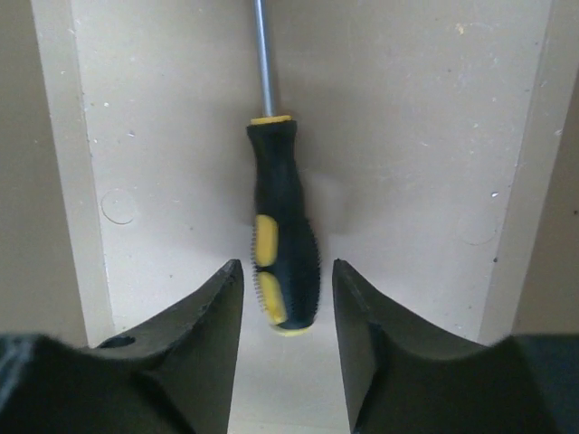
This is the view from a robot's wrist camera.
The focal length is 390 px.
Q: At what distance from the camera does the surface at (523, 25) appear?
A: 13.2 cm.
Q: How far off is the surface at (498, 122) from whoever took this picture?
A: 14.3 cm.
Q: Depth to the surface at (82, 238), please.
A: 16.9 cm.
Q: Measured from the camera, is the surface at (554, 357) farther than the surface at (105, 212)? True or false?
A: False.
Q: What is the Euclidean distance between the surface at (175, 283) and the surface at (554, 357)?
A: 16.3 cm.
